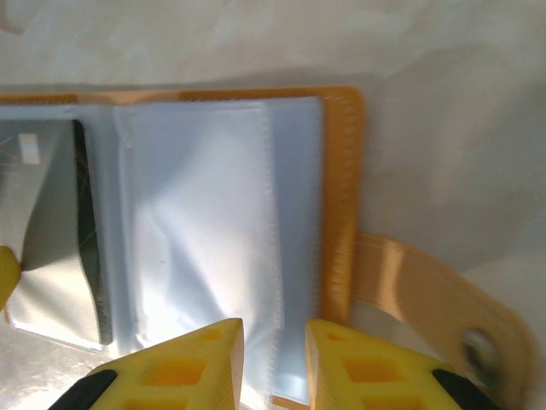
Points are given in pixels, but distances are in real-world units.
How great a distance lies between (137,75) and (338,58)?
0.070 m

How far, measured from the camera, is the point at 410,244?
9.5 centimetres

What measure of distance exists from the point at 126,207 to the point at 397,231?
0.089 meters

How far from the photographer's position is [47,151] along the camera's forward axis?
0.386 ft

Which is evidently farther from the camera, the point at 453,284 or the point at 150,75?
the point at 150,75

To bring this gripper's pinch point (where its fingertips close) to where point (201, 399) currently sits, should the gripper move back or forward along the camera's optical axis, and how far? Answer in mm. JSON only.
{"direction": "back", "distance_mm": 38}

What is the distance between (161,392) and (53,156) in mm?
97

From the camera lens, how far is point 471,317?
0.082 meters

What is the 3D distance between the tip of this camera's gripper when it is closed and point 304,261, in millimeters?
22

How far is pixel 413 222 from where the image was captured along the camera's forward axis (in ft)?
0.309

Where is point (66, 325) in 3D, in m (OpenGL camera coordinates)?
(-0.084, -0.047, -0.135)

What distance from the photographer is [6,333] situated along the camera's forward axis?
0.166 m

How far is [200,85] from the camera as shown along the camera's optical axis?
0.110 m

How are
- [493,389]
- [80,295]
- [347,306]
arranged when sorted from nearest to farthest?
[493,389], [347,306], [80,295]

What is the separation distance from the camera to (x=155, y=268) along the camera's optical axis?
4.60 inches

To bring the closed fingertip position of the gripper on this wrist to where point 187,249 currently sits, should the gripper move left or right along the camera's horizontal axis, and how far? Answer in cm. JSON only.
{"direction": "left", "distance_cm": 2.9}

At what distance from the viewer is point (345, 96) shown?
93 millimetres

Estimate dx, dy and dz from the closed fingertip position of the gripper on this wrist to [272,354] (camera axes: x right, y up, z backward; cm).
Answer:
(-0.1, -1.2, -1.4)

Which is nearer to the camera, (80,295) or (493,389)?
(493,389)

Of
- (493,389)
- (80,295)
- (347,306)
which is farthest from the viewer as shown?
(80,295)

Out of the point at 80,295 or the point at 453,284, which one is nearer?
the point at 453,284

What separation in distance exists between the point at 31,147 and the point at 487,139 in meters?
0.147

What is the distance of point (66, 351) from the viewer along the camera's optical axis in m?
0.153

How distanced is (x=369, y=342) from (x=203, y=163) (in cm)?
6.6

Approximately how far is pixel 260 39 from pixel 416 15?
4.4 cm

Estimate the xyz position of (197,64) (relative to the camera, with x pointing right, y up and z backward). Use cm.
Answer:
(-2.5, 4.7, -10.9)

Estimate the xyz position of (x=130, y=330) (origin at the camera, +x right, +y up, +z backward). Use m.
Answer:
(-0.055, -0.047, -0.128)
